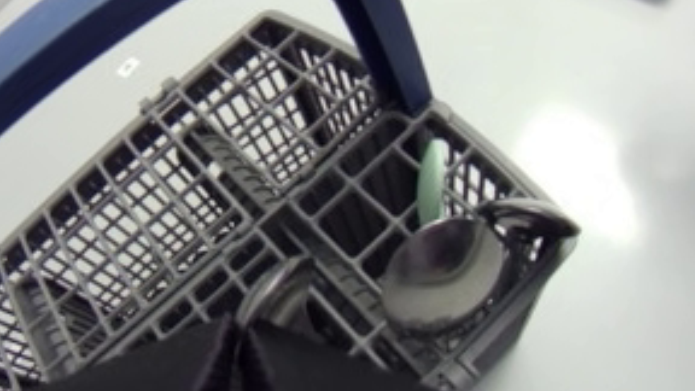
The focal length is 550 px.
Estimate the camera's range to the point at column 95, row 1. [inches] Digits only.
3.2

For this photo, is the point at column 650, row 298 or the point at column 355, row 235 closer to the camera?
point at column 355, row 235

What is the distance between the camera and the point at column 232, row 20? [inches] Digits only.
15.5

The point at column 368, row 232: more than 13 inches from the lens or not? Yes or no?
no

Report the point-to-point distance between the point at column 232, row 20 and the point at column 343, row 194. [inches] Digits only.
10.9

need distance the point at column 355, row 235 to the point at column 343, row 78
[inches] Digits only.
2.3

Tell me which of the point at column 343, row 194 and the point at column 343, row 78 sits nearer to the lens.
point at column 343, row 194

